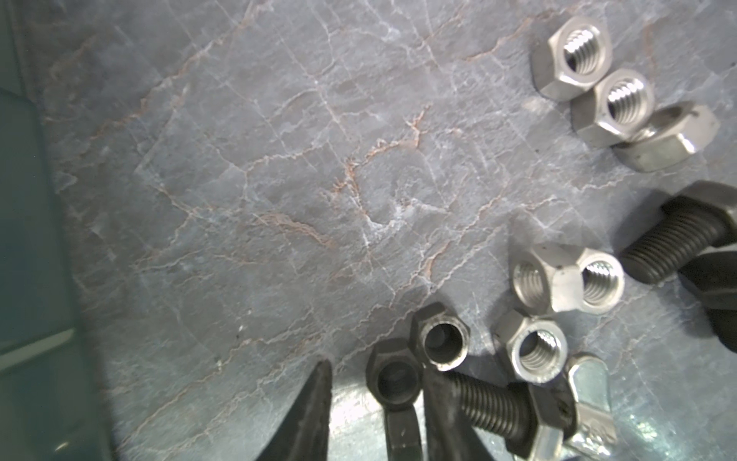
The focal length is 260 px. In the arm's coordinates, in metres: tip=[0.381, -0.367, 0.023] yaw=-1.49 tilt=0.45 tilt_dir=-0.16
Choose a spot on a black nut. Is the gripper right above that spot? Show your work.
Black nut: pixel (395, 381)
Going straight down, the gripper lands at: (375, 373)
Error right in the image: about 0.008 m
Error up in the image: about -0.005 m
Image right, in the arm's axes = (cos(yaw), sin(yaw)) = (cos(-1.49), sin(-1.49)) = (0.081, -0.997)
Image up, in the arm's axes = (-sin(yaw), cos(yaw)) = (0.997, 0.081)
Move = error right * image right + error up * image up = 0.008 * (0.081, -0.997) + (-0.005) * (0.997, 0.081) = (-0.004, -0.008) m
Target = tip + move = (0.381, -0.367) + (-0.004, -0.008) = (0.377, -0.375) m
Length of the move = sqrt((-0.004)^2 + (-0.008)^2) = 0.009 m
Lined up (within 0.02 m)? 0.009 < 0.02, so yes
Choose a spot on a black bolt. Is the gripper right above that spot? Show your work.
Black bolt: pixel (486, 402)
Going straight down, the gripper lands at: (375, 373)
Error right in the image: about 0.041 m
Error up in the image: about -0.010 m
Image right, in the arm's axes = (cos(yaw), sin(yaw)) = (cos(-1.49), sin(-1.49)) = (0.081, -0.997)
Image up, in the arm's axes = (-sin(yaw), cos(yaw)) = (0.997, 0.081)
Move = error right * image right + error up * image up = 0.041 * (0.081, -0.997) + (-0.010) * (0.997, 0.081) = (-0.007, -0.042) m
Target = tip + move = (0.381, -0.367) + (-0.007, -0.042) = (0.374, -0.409) m
Length of the move = sqrt((-0.007)^2 + (-0.042)^2) = 0.043 m
Lined up (within 0.02 m)? 0.043 >= 0.02, so no
